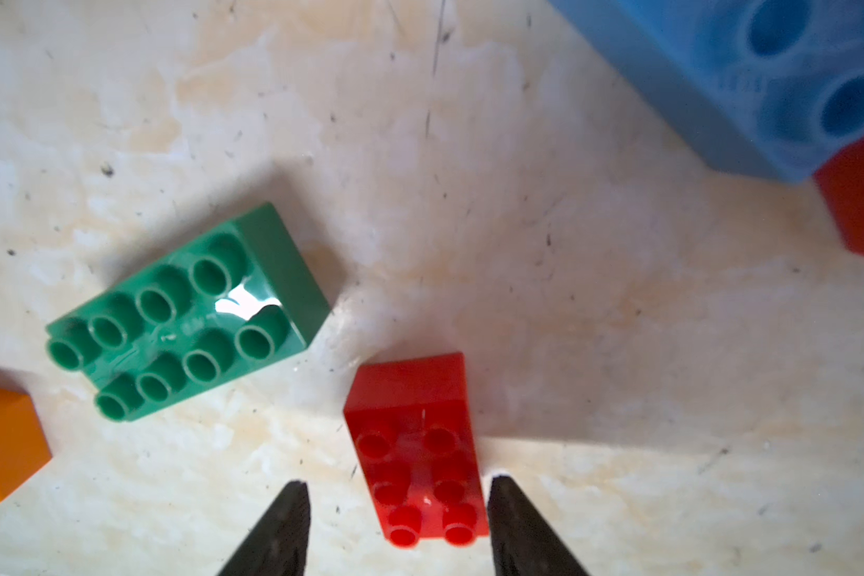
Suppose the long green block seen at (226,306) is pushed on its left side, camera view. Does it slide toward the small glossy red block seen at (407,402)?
yes
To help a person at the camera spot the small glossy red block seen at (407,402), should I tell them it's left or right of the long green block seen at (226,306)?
right
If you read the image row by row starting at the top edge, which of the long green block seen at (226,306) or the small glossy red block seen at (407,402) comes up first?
the long green block
